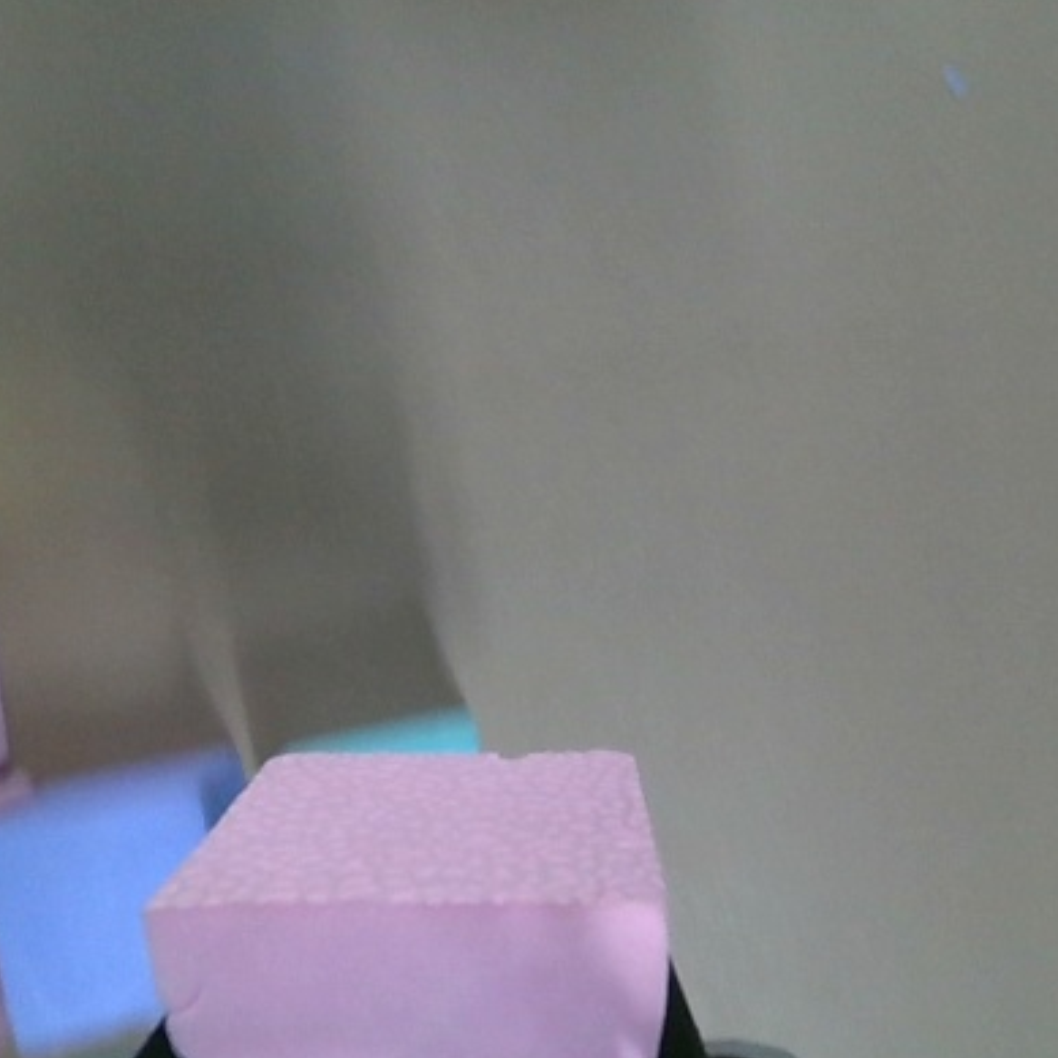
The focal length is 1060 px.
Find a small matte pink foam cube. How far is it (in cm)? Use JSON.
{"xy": [409, 945], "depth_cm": 11.5}
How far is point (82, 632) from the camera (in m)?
0.323
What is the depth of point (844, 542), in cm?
33.7
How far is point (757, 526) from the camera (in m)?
0.335
